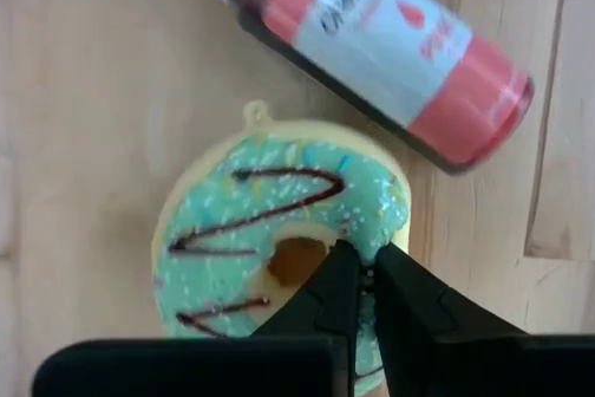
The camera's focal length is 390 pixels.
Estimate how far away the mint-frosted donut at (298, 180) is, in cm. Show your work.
Actual size ≈ 6.8 cm
Edges: (156, 283), (388, 154)
Size in pixels = √((388 - 156)² + (283 - 154)²) = 265 px
Distance = focal length · actual size / size in pixels = 390 · 6.8 / 265 = 10.0 cm
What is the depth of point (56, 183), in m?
0.124
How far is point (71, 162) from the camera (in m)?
0.123
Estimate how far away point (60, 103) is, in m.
0.120
